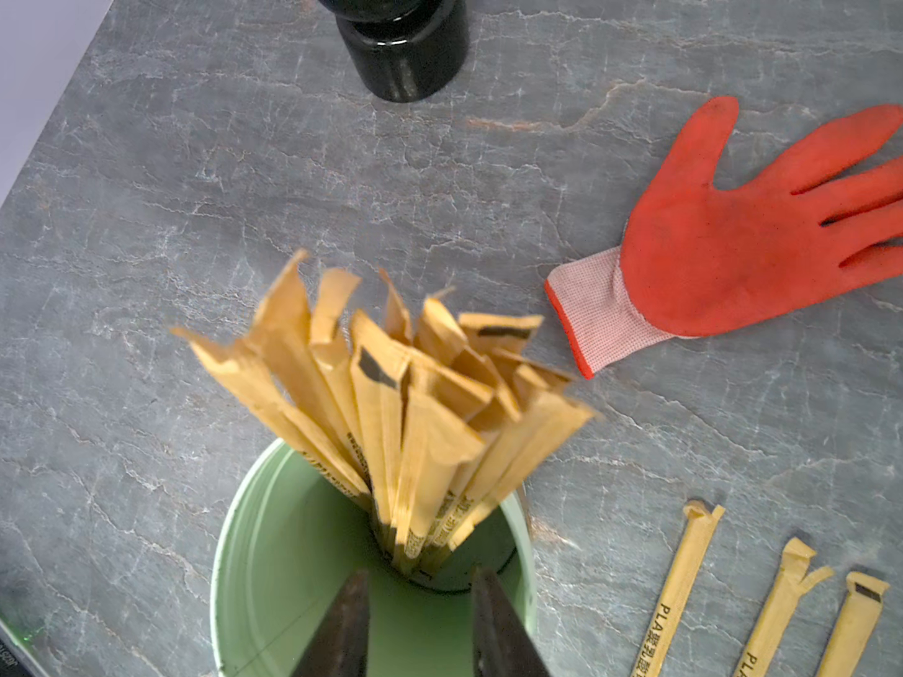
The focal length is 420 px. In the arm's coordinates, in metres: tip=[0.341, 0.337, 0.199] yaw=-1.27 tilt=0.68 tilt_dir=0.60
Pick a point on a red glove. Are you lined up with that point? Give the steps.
Red glove: at (725, 259)
Spot straight below the gripper: (447, 554)
Error right in the image: about 0.145 m
Error up in the image: about 0.134 m
Image right, in the arm's axes = (cos(yaw), sin(yaw)) = (cos(-1.27), sin(-1.27)) = (0.296, -0.955)
Image up, in the arm's axes = (-sin(yaw), cos(yaw)) = (0.955, 0.296)
Move = error right * image right + error up * image up = 0.145 * (0.296, -0.955) + 0.134 * (0.955, 0.296) = (0.171, -0.099) m
Target = tip + move = (0.341, 0.337) + (0.171, -0.099) = (0.512, 0.238) m
Distance to move = sqrt(0.171^2 + (-0.099)^2) = 0.198 m
Lined up (within 0.02 m)? 0.198 >= 0.02, so no
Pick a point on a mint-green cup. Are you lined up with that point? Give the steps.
Mint-green cup: at (261, 609)
Spot straight below the gripper: (447, 554)
Error right in the image: about -0.071 m
Error up in the image: about -0.024 m
Image right, in the arm's axes = (cos(yaw), sin(yaw)) = (cos(-1.27), sin(-1.27)) = (0.296, -0.955)
Image up, in the arm's axes = (-sin(yaw), cos(yaw)) = (0.955, 0.296)
Move = error right * image right + error up * image up = -0.071 * (0.296, -0.955) + (-0.024) * (0.955, 0.296) = (-0.044, 0.061) m
Target = tip + move = (0.341, 0.337) + (-0.044, 0.061) = (0.297, 0.398) m
Distance to move = sqrt((-0.044)^2 + 0.061^2) = 0.075 m
Lined up (within 0.02 m)? 0.075 >= 0.02, so no
